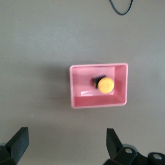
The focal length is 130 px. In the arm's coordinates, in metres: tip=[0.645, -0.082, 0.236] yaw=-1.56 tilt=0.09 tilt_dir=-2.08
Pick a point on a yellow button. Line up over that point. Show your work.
Yellow button: at (106, 85)
Where the gripper would land: (66, 90)
Error right in the picture ≈ 0.096 m
Error up in the picture ≈ 0.026 m
Picture right, in the arm's axes = (cos(yaw), sin(yaw)) = (cos(-1.56), sin(-1.56)) = (0.011, -1.000)
Picture up, in the arm's axes = (-sin(yaw), cos(yaw)) = (1.000, 0.011)
Move = error right * picture right + error up * picture up = 0.096 * (0.011, -1.000) + 0.026 * (1.000, 0.011) = (0.027, -0.096) m
Goal = tip + move = (0.645, -0.082) + (0.027, -0.096) = (0.672, -0.178) m
Length of the move = sqrt(0.027^2 + (-0.096)^2) = 0.100 m
Lined up to begin with (within 0.02 m)? 0.100 >= 0.02, so no
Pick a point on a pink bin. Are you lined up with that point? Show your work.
Pink bin: at (99, 102)
Where the gripper would land: (66, 90)
Error right in the picture ≈ 0.089 m
Error up in the picture ≈ -0.029 m
Picture right, in the arm's axes = (cos(yaw), sin(yaw)) = (cos(-1.56), sin(-1.56)) = (0.011, -1.000)
Picture up, in the arm's axes = (-sin(yaw), cos(yaw)) = (1.000, 0.011)
Move = error right * picture right + error up * picture up = 0.089 * (0.011, -1.000) + (-0.029) * (1.000, 0.011) = (-0.028, -0.089) m
Goal = tip + move = (0.645, -0.082) + (-0.028, -0.089) = (0.617, -0.171) m
Length of the move = sqrt((-0.028)^2 + (-0.089)^2) = 0.093 m
Lined up (within 0.02 m)? 0.093 >= 0.02, so no
